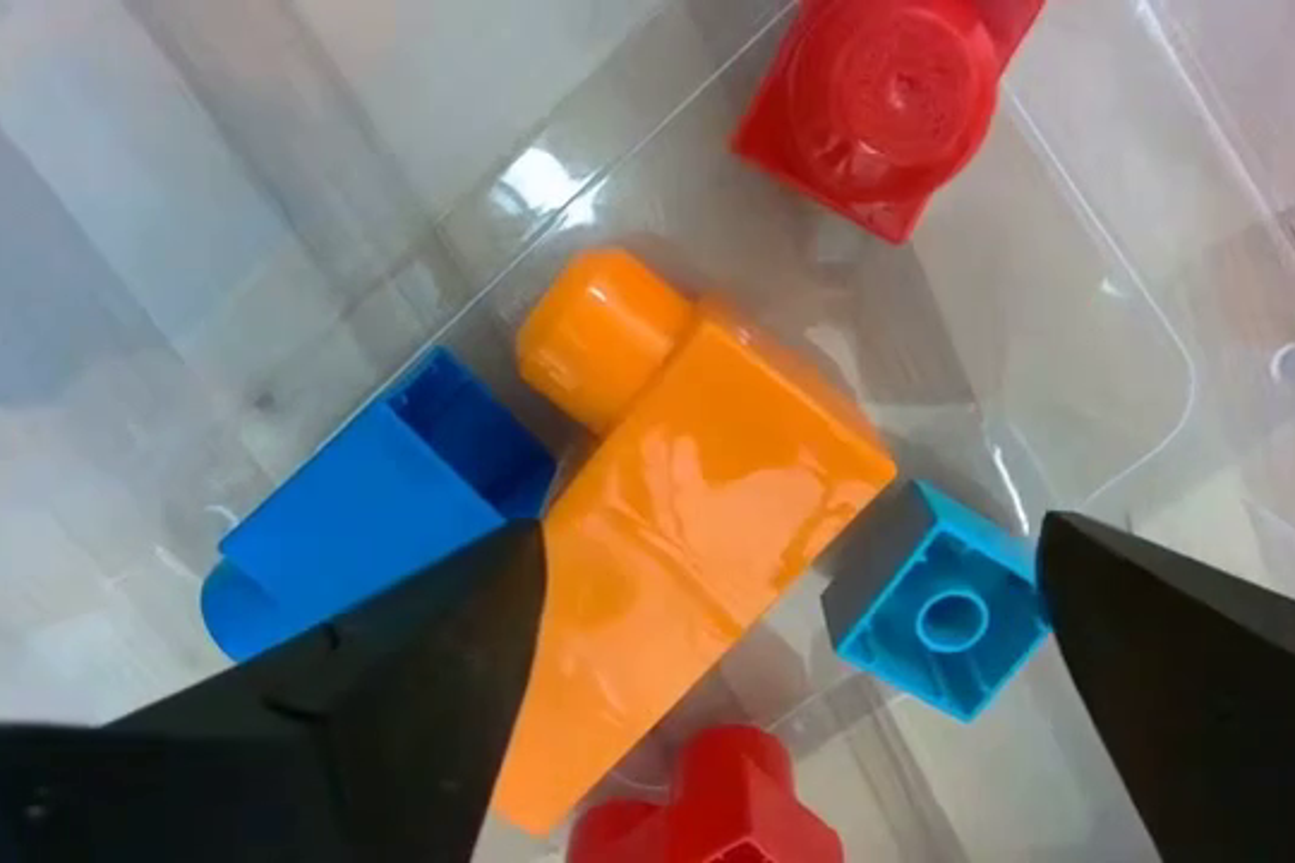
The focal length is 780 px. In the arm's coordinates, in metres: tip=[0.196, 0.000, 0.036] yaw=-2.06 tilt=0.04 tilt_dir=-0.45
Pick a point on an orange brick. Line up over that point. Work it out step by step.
Orange brick: at (691, 540)
Where the gripper would land: (806, 522)
Gap right in the image ≈ -0.018 m
Gap up in the image ≈ -0.003 m
Image right, in the arm's axes = (cos(yaw), sin(yaw)) = (cos(-2.06), sin(-2.06)) = (-0.470, -0.883)
Image up, in the arm's axes = (-sin(yaw), cos(yaw)) = (0.883, -0.470)
Move = gap right × image right + gap up × image up = -0.018 × (-0.470, -0.883) + (-0.003) × (0.883, -0.470) = (0.006, 0.017) m
Goal = tip + move = (0.196, 0.000) + (0.006, 0.017) = (0.202, 0.017) m
Distance to move = √(0.006² + 0.017²) = 0.018 m
Lined up to begin with (within 0.02 m)? 0.018 < 0.02, so yes
